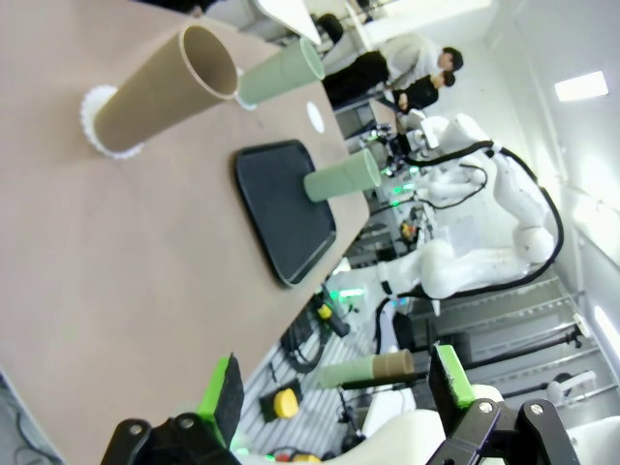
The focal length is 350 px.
Hey, how wide's the mint cup near (354, 174)?
A: 10 centimetres B: 3 centimetres C: 4 centimetres D: 7 centimetres
D

What length does the mint cup near (354, 174) have?
A: 2 centimetres B: 8 centimetres C: 17 centimetres D: 4 centimetres
C

checking depth order, the mint cup near (354, 174) or the brown cup near (188, 77) nearer the camera?
A: the mint cup B: the brown cup
B

